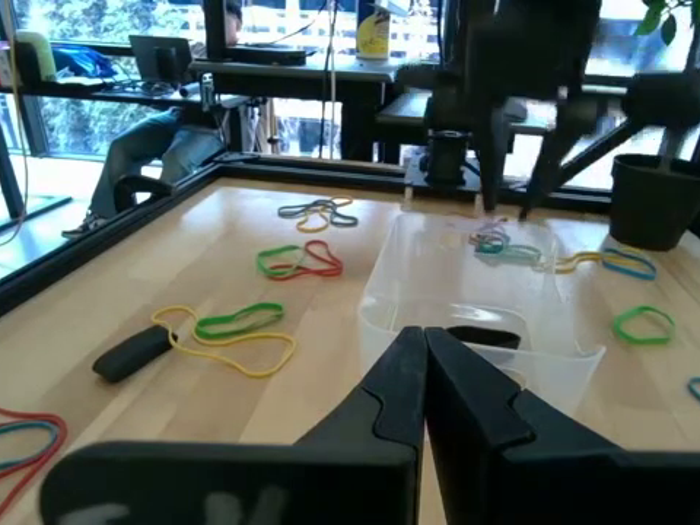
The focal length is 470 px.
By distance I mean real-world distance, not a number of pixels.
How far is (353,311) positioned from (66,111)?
388.7 cm

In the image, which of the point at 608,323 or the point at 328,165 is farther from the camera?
the point at 328,165

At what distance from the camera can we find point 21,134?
11.252ft

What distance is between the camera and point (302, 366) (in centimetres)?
35.1

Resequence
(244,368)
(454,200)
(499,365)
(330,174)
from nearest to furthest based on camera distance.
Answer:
(499,365)
(244,368)
(454,200)
(330,174)

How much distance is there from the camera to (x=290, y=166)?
0.822m

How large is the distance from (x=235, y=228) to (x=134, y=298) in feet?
0.600

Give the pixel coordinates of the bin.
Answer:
(480, 299)

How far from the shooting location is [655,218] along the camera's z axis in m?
0.562

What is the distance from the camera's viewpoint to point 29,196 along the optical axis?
3.346 metres

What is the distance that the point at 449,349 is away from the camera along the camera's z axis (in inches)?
3.56

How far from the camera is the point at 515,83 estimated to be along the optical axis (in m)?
0.267

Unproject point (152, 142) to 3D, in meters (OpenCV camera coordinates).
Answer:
(-1.173, -0.715, 2.849)

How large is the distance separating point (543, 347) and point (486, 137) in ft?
0.609

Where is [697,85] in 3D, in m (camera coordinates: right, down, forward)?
(0.187, -0.095, 0.246)

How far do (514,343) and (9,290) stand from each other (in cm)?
41.9

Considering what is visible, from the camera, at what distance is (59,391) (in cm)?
31.9

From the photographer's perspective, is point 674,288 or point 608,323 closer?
point 608,323
